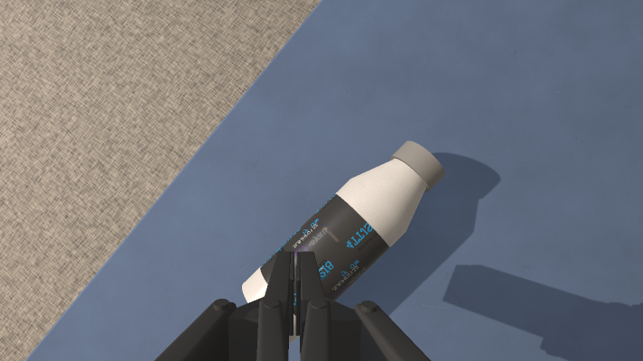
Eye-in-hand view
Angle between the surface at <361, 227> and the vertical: 87 deg
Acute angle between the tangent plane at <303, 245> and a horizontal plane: 37 deg
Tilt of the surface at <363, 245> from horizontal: 24 deg
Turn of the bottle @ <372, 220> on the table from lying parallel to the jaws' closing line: 45 deg
